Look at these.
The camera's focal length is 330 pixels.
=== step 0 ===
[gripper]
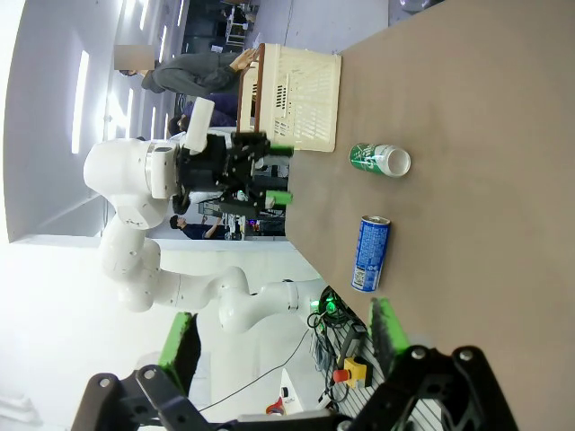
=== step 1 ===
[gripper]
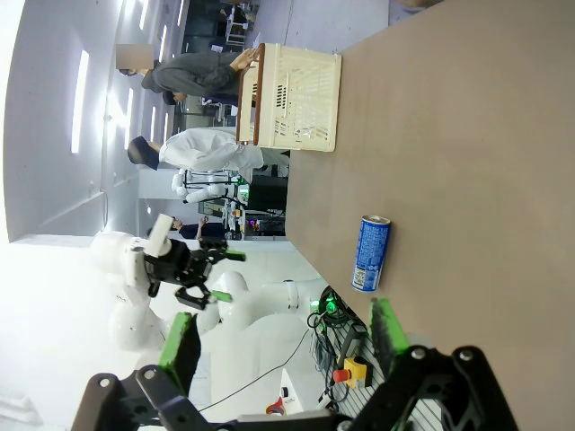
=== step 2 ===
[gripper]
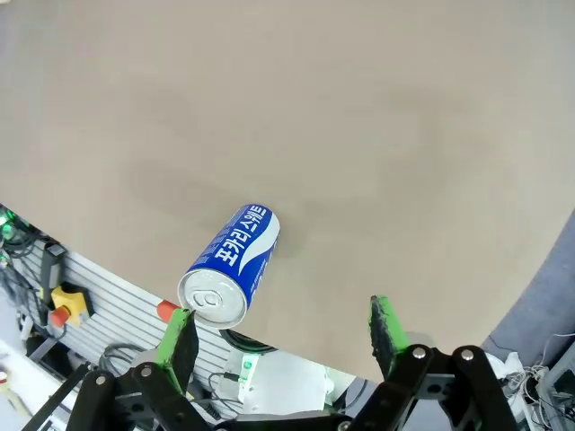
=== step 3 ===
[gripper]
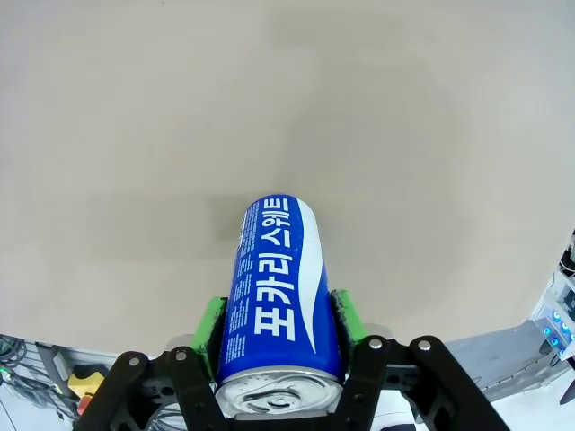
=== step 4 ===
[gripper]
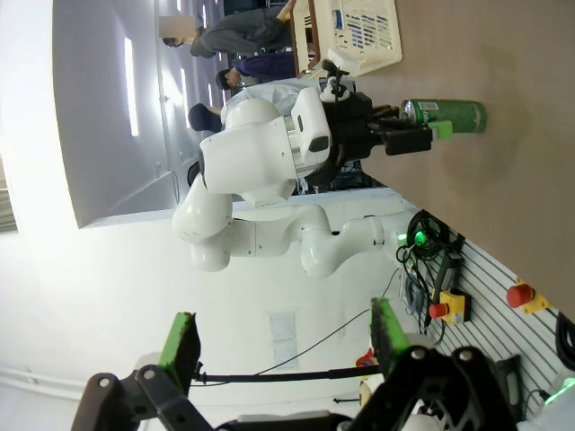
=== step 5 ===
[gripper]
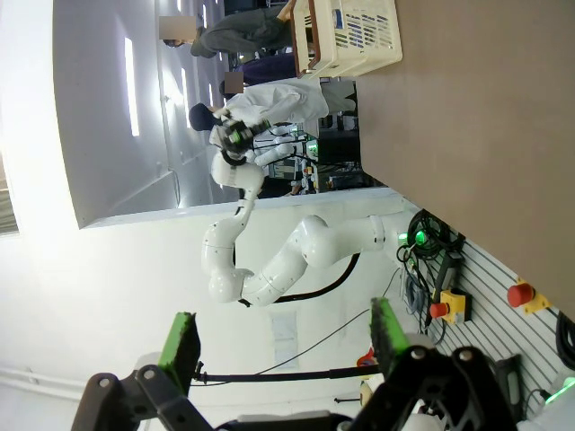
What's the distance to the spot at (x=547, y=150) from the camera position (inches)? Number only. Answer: 11.6
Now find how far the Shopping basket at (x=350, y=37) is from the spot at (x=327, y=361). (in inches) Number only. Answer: 87.4
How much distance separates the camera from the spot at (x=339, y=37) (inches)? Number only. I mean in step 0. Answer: 98.0
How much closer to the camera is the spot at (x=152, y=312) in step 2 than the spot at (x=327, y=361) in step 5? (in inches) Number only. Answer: 66.1
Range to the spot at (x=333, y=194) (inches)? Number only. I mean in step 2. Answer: 12.2
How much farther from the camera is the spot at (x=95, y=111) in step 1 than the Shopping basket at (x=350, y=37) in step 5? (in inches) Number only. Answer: 100.1
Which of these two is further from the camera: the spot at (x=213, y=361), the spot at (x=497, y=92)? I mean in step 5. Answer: spot at (x=213, y=361)
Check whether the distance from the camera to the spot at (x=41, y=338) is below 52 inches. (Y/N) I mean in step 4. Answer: N
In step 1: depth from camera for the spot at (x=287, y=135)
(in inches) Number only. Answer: 29.5
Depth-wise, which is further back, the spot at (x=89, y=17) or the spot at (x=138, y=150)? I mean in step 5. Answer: spot at (x=138, y=150)
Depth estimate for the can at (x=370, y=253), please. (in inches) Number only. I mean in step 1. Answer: 21.7
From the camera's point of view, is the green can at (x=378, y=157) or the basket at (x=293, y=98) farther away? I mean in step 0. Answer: basket
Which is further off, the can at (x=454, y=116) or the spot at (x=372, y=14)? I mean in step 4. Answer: spot at (x=372, y=14)
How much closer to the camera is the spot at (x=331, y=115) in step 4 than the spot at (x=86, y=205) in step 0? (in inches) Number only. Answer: 110.2
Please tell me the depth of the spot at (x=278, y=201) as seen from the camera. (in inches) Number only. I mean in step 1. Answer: 133.2
